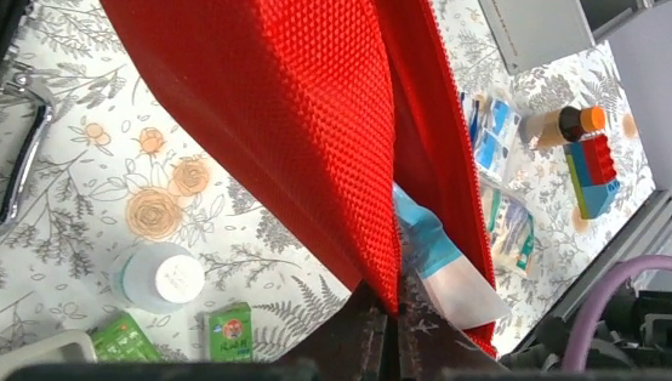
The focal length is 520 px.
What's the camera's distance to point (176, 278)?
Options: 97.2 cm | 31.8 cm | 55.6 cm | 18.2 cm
31.8 cm
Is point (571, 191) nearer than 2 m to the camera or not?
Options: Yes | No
Yes
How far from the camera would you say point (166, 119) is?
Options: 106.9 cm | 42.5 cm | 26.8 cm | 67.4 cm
42.5 cm
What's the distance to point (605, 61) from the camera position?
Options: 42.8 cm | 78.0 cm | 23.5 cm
78.0 cm
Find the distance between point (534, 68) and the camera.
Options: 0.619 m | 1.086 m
0.619 m
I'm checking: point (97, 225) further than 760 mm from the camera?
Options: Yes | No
No
